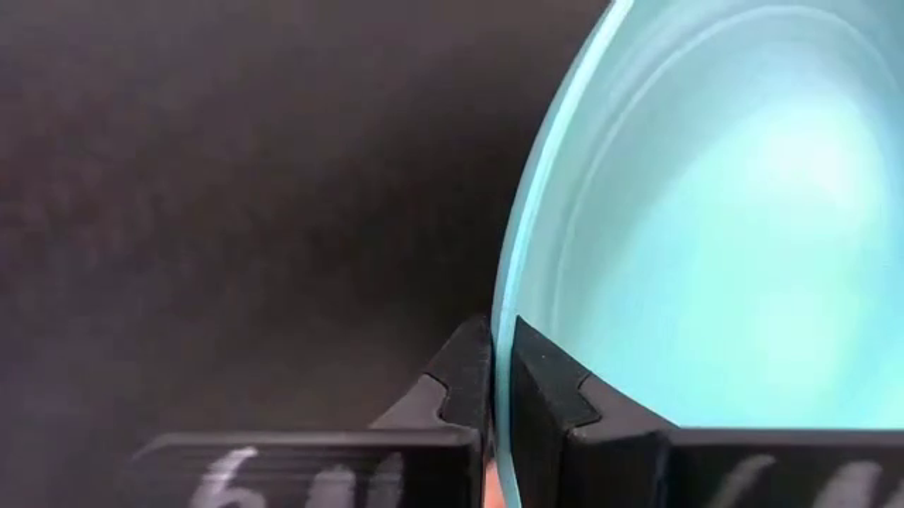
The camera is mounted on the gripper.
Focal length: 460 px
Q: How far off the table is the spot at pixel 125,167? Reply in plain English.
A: It's 0.0 centimeters up.
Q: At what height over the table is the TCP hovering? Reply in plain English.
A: The drop is 9.2 centimeters.
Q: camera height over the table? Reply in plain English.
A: It's 19.1 centimeters up.
